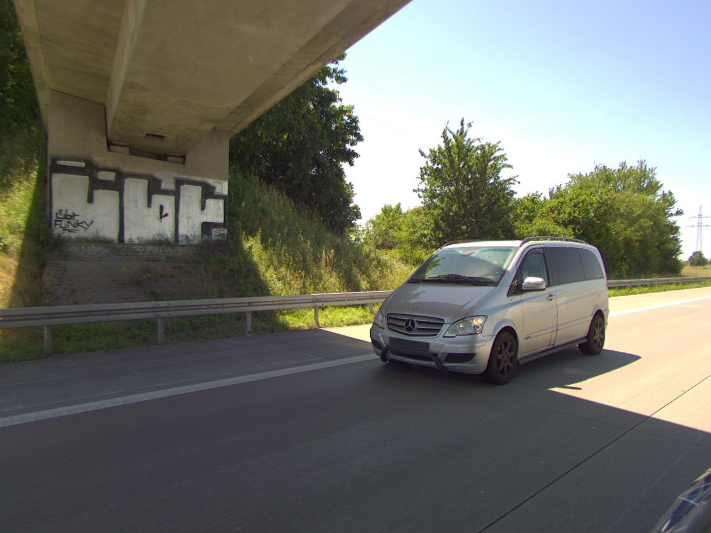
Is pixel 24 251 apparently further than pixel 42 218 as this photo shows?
No

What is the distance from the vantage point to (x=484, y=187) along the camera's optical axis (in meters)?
33.5

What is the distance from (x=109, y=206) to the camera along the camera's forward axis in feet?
46.3

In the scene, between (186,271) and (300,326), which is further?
(186,271)

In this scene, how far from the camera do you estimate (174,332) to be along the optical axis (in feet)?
35.8

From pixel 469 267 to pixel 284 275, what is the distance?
765 centimetres

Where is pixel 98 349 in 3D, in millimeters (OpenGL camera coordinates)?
(-5120, -1589, -8967)

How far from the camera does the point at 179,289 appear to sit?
42.2ft

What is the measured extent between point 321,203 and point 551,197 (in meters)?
19.2

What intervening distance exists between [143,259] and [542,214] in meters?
28.2

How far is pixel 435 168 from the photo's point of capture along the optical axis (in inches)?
1311

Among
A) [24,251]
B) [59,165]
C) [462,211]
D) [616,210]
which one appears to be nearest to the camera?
[24,251]

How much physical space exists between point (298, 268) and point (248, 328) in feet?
18.0

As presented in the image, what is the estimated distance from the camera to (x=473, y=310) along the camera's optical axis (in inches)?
244

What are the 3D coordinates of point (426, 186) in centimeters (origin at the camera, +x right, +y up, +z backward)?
(499, 552, -3422)

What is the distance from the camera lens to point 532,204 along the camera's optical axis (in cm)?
3532

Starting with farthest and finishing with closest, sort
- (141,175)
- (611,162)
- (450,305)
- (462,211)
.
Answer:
(611,162) > (462,211) > (141,175) > (450,305)

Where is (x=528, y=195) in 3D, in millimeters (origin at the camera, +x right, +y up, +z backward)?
(12742, 5082, -36207)

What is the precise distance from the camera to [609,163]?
178 feet

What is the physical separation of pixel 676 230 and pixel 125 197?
172 feet

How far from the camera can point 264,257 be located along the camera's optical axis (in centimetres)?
1523

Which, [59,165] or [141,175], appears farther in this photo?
[141,175]

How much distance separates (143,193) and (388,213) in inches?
1161
